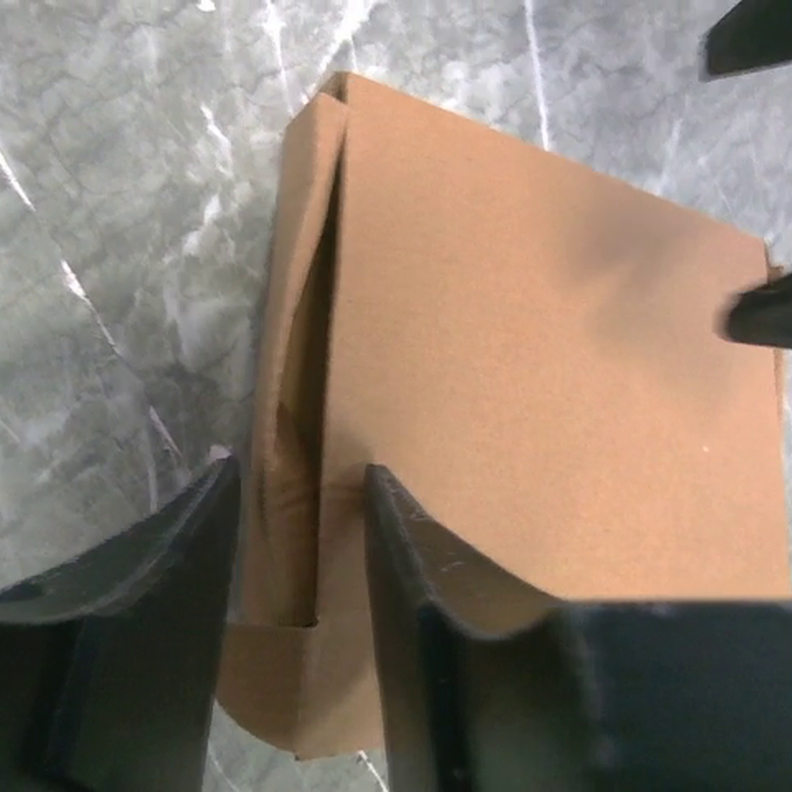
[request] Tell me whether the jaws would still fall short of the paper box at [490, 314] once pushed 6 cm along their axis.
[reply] No.
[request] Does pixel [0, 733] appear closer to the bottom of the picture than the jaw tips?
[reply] Yes.
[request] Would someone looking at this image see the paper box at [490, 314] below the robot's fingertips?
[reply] No.
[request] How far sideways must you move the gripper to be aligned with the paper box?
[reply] Right: 4.8 cm.
